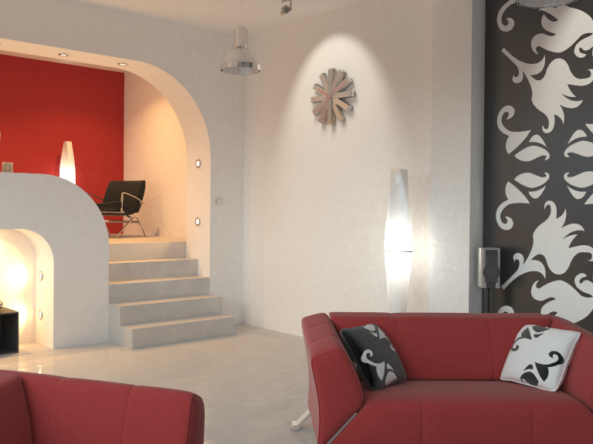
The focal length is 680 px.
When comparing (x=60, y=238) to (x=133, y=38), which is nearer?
(x=60, y=238)

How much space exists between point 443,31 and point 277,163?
2.62 m

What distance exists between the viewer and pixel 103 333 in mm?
7110

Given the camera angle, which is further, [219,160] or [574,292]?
[219,160]

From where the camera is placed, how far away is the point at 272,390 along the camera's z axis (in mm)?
5350

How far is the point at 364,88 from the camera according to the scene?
691 centimetres

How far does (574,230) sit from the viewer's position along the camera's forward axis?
5349 millimetres

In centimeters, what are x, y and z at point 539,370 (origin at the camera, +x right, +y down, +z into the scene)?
(141, 86, 404)

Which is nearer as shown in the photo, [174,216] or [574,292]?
[574,292]

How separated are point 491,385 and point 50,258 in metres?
4.53

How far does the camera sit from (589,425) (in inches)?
147

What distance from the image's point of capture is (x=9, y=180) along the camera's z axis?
6.41 m

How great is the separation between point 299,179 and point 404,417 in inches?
168

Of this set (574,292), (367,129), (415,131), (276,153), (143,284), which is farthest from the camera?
(276,153)

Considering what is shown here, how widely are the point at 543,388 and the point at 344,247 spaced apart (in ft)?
10.9

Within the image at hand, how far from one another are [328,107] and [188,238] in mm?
2476

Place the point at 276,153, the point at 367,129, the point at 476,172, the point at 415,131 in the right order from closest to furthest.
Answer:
the point at 476,172 < the point at 415,131 < the point at 367,129 < the point at 276,153

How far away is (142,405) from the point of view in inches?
107

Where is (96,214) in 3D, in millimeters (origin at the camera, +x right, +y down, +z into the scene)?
(-2075, -76, 7023)

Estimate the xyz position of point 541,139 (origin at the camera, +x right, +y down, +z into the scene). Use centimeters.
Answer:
(196, -66, 554)

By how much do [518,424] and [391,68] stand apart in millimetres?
3926

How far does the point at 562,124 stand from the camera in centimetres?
541

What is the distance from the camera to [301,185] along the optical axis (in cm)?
759
